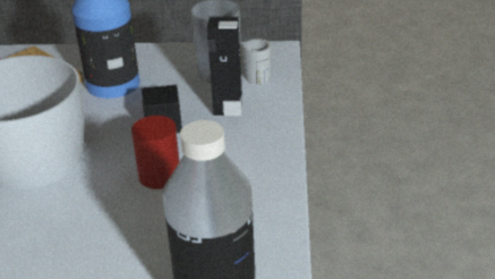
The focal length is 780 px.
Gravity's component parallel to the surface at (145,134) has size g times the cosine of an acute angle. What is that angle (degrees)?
88 deg
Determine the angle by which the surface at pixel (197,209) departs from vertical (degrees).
30 deg
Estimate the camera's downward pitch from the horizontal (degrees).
35 deg
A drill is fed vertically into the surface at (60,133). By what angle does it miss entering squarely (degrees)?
86 deg
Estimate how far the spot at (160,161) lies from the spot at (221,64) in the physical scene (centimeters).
14.0 cm
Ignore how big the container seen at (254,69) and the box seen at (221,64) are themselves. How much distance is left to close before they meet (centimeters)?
4.1 cm
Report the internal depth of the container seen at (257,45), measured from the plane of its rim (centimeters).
3.7 cm
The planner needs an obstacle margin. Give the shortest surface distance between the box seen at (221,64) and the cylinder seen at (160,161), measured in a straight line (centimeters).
9.5 cm
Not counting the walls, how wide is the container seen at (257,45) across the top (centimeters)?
2.7 cm
